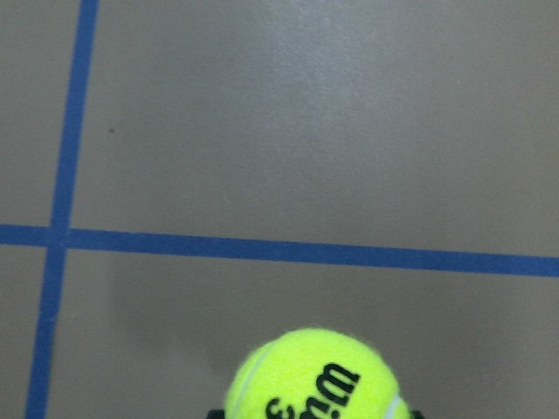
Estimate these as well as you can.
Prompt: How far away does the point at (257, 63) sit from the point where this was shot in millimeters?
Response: 268 mm

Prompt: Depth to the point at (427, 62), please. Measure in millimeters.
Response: 270 mm

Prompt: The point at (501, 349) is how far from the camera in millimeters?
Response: 234 mm

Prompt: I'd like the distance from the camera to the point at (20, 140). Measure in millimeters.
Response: 248 mm

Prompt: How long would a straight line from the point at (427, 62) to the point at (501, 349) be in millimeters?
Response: 186 mm

